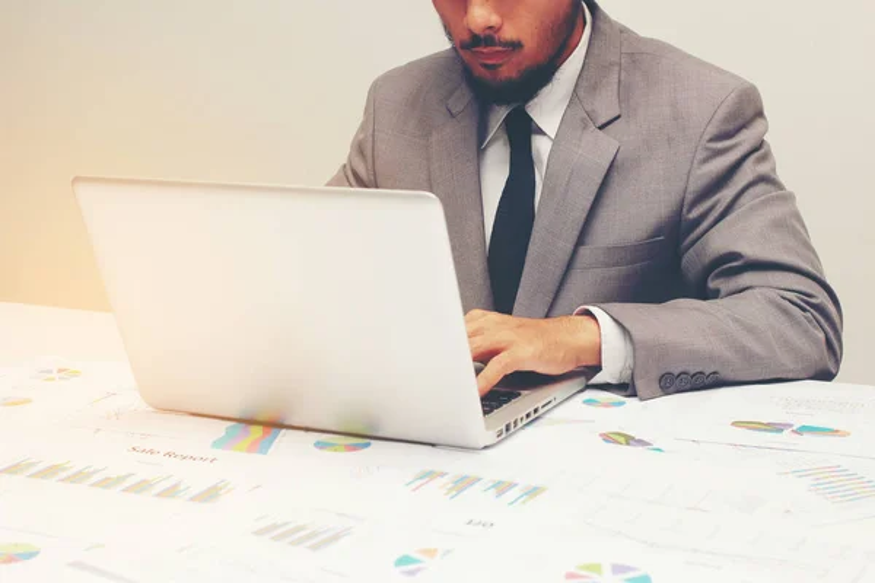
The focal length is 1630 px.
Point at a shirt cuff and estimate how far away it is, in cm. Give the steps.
Location: (611, 349)
Edges: (600, 309), (621, 384)
Size in pixels = sqrt((621 - 600)^2 + (384 - 309)^2) = 78 px
Actual size: about 7.7 cm
Distance = focal length * actual size / size in pixels = 1630 * 7.7 / 78 = 160.9 cm
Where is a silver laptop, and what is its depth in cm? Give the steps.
Location: (296, 309)
Edges: (86, 226), (559, 401)
Size in pixels = sqrt((559 - 86)^2 + (401 - 226)^2) = 504 px
Actual size: about 43.8 cm
Distance = focal length * actual size / size in pixels = 1630 * 43.8 / 504 = 141.7 cm
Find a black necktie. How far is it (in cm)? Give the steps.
Location: (514, 214)
Edges: (502, 312), (524, 108)
Size in pixels = sqrt((524 - 502)^2 + (312 - 108)^2) = 205 px
Actual size: about 24.5 cm
Distance = focal length * actual size / size in pixels = 1630 * 24.5 / 205 = 194.8 cm
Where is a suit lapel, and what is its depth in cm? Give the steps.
Location: (461, 194)
Edges: (452, 95), (473, 308)
Size in pixels = sqrt((473 - 452)^2 + (308 - 95)^2) = 214 px
Actual size: about 25.8 cm
Distance = focal length * actual size / size in pixels = 1630 * 25.8 / 214 = 196.5 cm
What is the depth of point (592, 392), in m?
1.61
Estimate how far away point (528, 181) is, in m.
1.95
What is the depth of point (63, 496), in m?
1.34
